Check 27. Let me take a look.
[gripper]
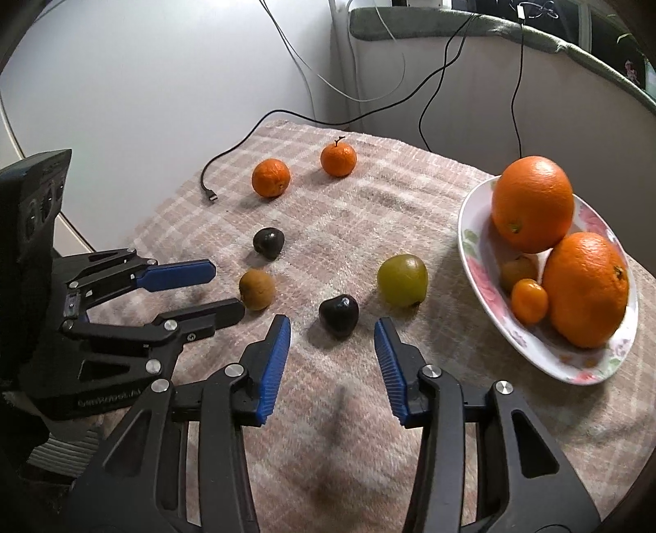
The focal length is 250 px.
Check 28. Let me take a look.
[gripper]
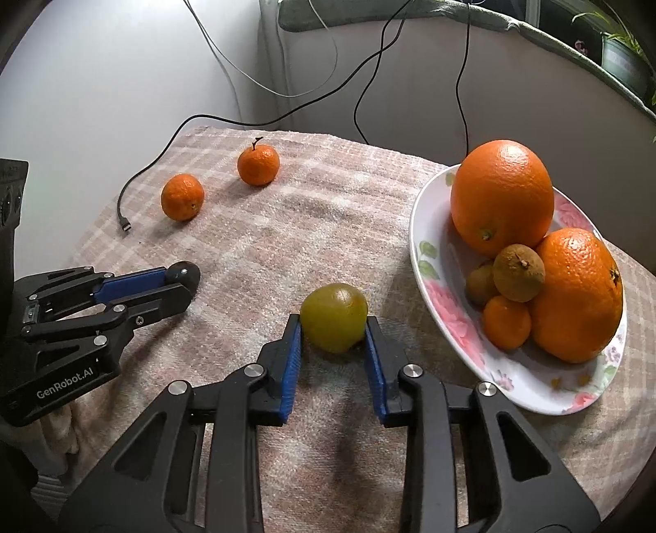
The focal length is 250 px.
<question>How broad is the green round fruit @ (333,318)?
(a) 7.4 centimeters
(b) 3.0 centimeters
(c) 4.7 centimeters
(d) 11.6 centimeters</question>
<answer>b</answer>
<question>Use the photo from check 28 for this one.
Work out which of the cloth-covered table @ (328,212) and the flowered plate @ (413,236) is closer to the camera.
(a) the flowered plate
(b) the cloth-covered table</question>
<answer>a</answer>
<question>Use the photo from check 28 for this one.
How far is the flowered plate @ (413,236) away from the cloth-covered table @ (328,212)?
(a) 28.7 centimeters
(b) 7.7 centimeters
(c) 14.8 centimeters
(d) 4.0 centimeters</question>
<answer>b</answer>
